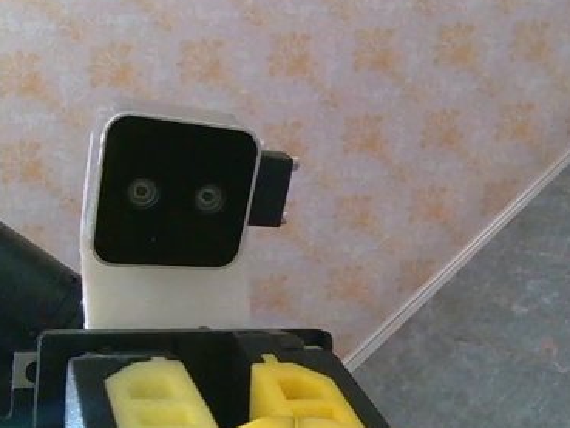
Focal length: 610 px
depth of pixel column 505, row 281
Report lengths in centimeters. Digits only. 58.8
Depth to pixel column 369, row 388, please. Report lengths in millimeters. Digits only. 631
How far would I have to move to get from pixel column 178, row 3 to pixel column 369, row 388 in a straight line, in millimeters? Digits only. 447
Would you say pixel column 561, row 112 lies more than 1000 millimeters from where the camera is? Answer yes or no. No
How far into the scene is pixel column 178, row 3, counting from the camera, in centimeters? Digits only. 62.6
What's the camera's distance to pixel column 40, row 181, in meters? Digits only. 0.660
